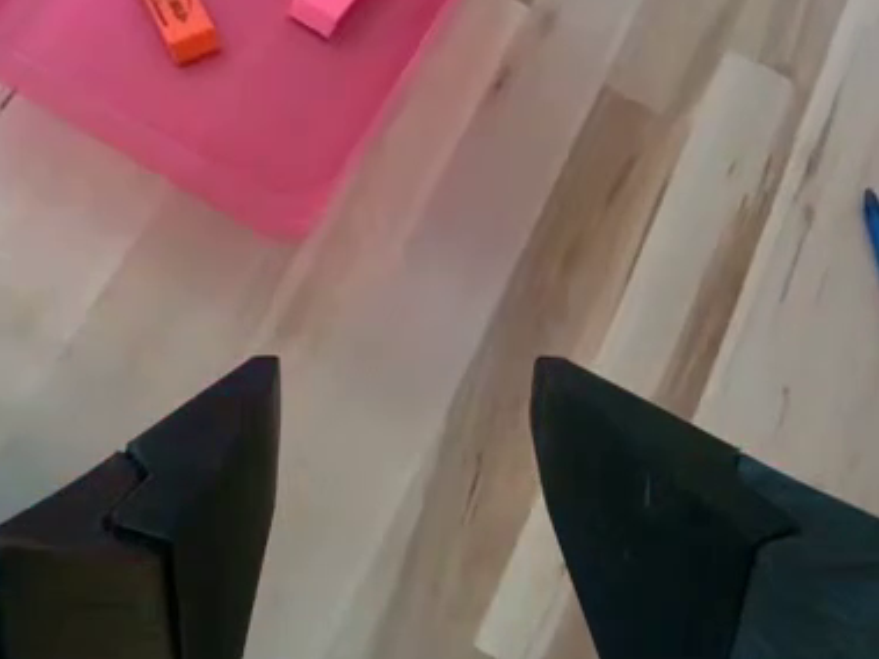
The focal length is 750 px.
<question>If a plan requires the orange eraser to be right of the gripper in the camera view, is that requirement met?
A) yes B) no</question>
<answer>B)</answer>
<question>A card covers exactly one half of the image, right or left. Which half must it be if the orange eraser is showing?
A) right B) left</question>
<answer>A)</answer>
